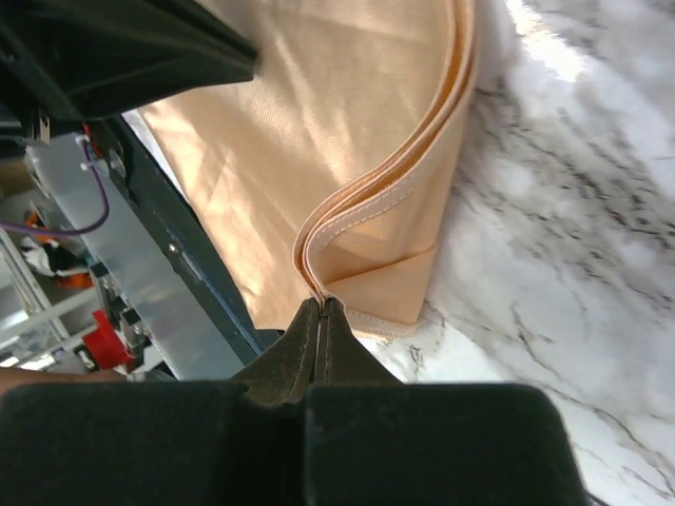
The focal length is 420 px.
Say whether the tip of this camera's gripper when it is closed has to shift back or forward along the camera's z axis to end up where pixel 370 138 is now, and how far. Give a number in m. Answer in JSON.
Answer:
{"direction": "forward", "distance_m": 0.024}

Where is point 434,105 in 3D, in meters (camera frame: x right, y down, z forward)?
(0.029, -0.047, 0.129)

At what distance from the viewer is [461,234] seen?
16.3cm

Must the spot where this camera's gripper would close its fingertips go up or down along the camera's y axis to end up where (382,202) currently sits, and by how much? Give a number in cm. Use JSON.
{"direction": "up", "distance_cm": 3.7}

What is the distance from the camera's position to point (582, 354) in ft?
0.490

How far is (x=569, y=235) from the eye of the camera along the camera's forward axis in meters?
0.133

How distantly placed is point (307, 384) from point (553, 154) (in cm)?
10.1

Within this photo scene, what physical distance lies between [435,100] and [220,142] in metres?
0.164

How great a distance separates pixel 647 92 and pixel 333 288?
0.356 ft

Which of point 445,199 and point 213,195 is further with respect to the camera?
point 213,195

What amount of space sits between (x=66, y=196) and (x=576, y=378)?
34.59 inches

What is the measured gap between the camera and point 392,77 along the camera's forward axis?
15.2 centimetres

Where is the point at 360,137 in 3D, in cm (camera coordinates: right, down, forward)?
(0.8, -5.0, 17.7)

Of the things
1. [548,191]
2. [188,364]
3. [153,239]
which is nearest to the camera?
[548,191]

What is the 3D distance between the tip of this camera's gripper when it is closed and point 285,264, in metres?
0.130

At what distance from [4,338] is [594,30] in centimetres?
229.4

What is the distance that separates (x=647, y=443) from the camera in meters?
0.147

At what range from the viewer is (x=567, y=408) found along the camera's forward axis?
0.166 m

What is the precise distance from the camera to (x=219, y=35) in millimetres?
180

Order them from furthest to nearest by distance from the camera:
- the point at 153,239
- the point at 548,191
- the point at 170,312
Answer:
the point at 170,312
the point at 153,239
the point at 548,191

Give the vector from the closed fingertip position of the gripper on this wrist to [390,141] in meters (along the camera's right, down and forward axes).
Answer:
(0.026, -0.065, 0.017)

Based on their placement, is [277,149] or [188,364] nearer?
[277,149]

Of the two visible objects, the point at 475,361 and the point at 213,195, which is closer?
the point at 475,361

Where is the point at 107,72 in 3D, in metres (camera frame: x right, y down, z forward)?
(-0.091, -0.071, 0.159)

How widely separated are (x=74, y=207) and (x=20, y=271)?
1454mm

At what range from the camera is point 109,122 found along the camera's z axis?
391mm

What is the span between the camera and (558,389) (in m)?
0.165
